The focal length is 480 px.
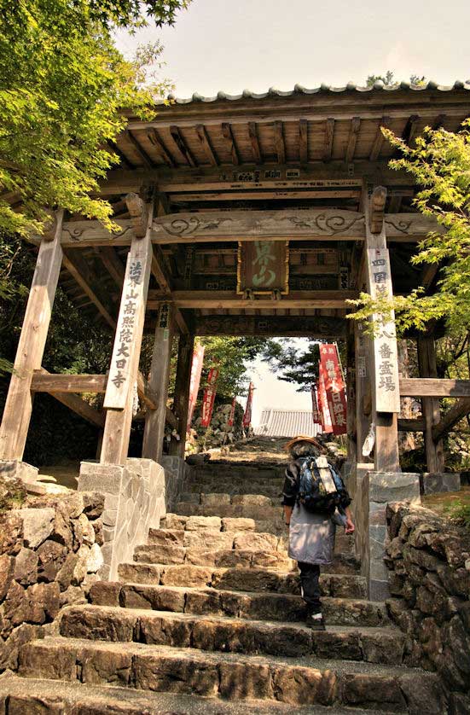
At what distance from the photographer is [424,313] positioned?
5.30 metres

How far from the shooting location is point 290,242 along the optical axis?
10266mm

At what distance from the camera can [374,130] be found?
709 cm

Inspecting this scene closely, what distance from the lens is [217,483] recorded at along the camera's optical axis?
984cm

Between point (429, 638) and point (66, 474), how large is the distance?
672 cm

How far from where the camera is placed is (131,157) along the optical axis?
7.98m

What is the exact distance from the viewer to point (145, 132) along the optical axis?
7.34 meters

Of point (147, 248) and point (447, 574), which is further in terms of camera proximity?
point (147, 248)

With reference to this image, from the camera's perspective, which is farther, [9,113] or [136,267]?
[136,267]

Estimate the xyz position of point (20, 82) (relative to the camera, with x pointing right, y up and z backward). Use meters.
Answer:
(-1.83, 2.35, -4.12)

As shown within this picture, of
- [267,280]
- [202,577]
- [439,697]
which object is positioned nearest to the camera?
[439,697]

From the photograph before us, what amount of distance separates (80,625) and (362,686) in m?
2.59

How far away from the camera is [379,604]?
482cm

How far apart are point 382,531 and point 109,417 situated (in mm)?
3681

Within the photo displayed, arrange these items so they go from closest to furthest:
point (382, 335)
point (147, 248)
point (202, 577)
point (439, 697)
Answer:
point (439, 697) → point (202, 577) → point (382, 335) → point (147, 248)

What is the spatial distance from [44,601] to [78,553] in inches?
26.1

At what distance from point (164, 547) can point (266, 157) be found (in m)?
6.11

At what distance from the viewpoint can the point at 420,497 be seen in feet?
19.4

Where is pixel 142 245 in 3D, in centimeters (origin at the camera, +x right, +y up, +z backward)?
(-146, 178, -764)

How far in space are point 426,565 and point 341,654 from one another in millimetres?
1079

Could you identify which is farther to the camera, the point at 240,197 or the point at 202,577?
the point at 240,197

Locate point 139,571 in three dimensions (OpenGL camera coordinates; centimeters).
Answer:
(-109, -244, -552)

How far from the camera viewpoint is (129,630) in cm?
446
